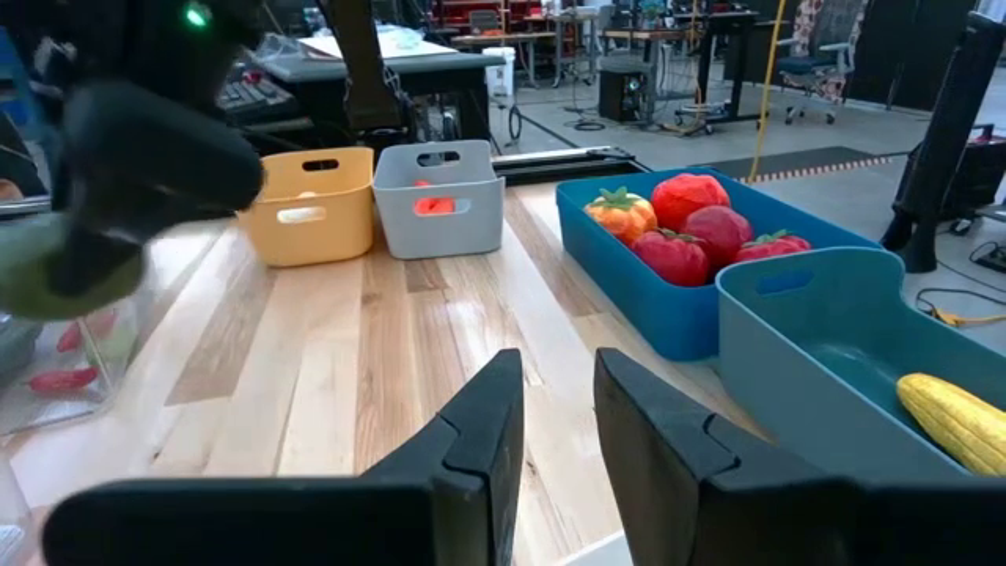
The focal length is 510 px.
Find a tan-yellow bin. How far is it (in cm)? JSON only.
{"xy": [305, 222], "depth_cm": 51.5}
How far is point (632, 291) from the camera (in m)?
0.404
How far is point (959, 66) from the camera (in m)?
2.016
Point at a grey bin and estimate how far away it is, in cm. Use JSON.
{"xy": [451, 164], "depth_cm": 68.5}
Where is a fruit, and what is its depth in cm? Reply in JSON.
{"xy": [962, 422], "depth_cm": 27.1}
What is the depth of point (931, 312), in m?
2.060
